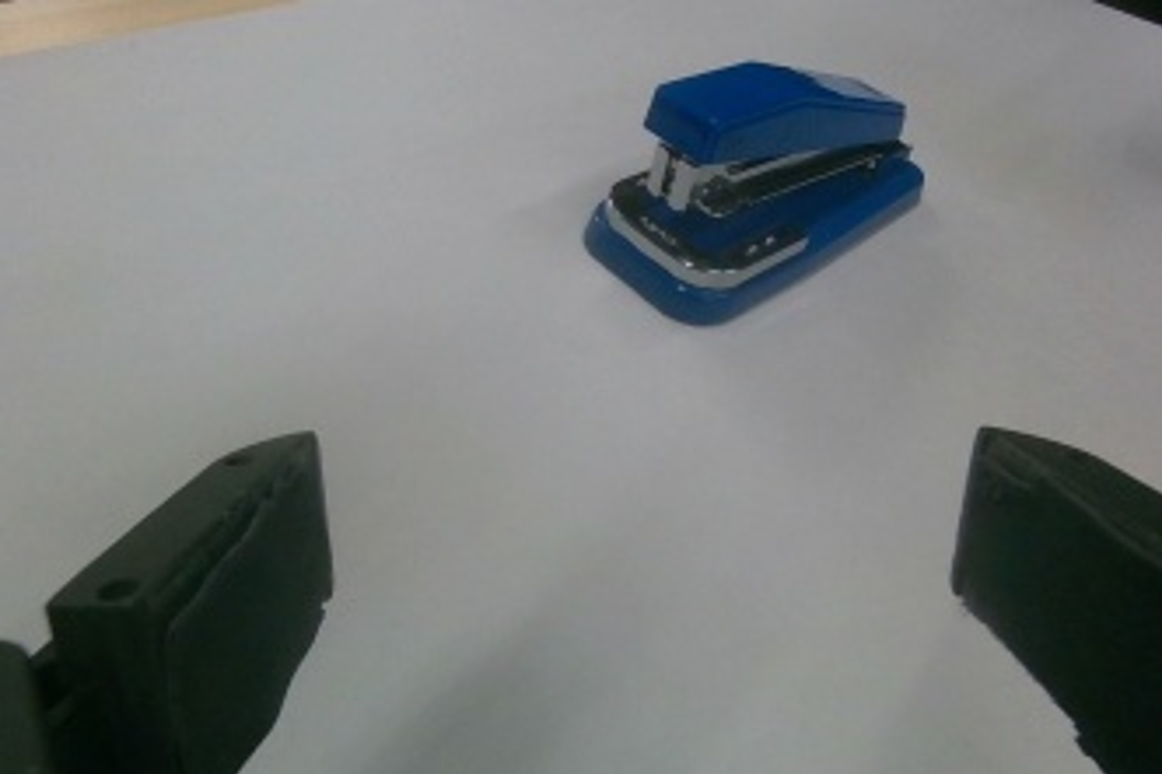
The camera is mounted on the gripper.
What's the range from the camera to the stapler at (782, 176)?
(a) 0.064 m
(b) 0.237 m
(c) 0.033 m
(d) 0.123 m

b

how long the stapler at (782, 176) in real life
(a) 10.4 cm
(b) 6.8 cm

a

